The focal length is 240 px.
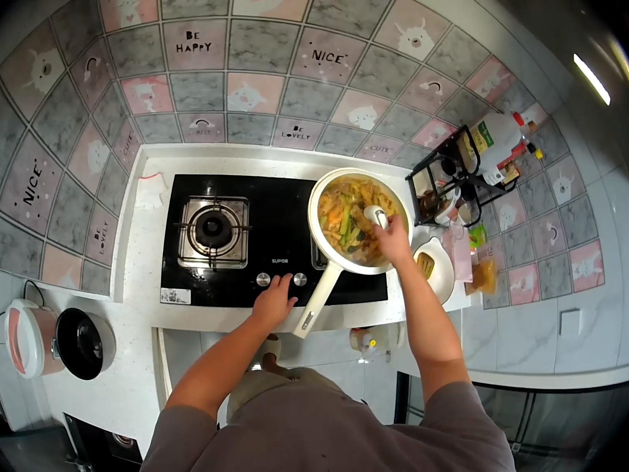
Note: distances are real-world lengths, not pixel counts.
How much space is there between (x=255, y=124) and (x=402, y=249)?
533 millimetres

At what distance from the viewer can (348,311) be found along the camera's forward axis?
0.73 meters

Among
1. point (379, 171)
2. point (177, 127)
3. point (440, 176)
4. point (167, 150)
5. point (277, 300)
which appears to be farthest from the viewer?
point (379, 171)

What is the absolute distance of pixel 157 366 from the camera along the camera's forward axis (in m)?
0.54

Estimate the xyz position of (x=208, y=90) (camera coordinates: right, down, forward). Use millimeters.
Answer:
(-266, -376, 494)

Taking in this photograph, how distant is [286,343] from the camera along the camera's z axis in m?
1.33

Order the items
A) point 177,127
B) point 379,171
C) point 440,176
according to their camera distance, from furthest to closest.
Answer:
point 379,171, point 440,176, point 177,127

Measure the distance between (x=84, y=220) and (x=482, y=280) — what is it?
1345 millimetres

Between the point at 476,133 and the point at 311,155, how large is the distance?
57.4 cm

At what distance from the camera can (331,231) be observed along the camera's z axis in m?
0.64

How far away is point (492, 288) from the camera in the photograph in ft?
2.53

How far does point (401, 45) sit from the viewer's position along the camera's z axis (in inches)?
15.27

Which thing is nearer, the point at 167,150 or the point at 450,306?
the point at 167,150

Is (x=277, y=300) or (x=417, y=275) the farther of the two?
(x=277, y=300)

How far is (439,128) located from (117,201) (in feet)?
3.37

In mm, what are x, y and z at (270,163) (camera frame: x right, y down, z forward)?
(-147, -247, 784)

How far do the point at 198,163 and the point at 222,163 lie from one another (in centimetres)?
8.2

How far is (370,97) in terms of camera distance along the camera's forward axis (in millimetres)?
563

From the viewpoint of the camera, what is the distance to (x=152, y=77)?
39.5 cm

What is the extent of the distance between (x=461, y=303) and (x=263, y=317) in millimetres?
893

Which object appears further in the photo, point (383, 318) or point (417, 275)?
point (383, 318)

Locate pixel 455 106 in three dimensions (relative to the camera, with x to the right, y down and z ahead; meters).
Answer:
(0.428, -0.383, 0.558)

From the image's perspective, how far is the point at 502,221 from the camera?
0.76 m
